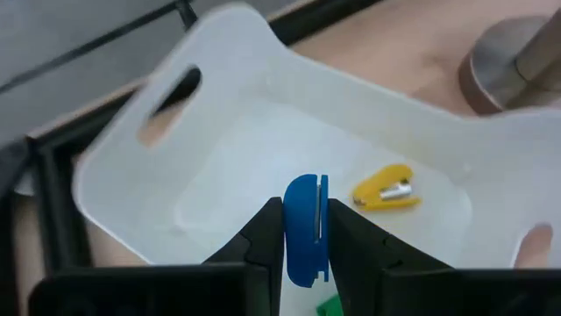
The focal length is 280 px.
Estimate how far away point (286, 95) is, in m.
0.215
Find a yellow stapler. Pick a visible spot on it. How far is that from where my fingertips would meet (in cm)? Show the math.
Where the fingertips would meet: pixel (308, 210), depth ~ 11.0 cm
Yellow stapler: pixel (382, 192), depth ~ 17.8 cm
Ahead = object depth - fingertip depth = 17.8 - 11.0 = 6.8 cm
Right of the fingertips ~ 5.3 cm
Down from the fingertips ~ 0.1 cm
Total distance = sqrt(ahead**2 + right**2 + down**2) = sqrt(6.8**2 + 5.3**2 + 0.1**2) = 8.6 cm
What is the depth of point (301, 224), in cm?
9.5
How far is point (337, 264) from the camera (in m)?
0.087
